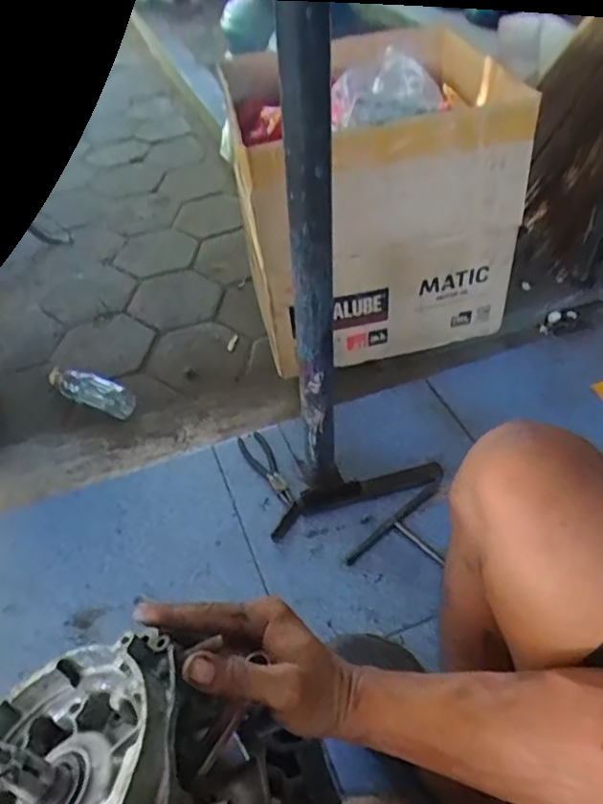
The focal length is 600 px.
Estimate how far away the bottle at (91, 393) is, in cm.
111.7
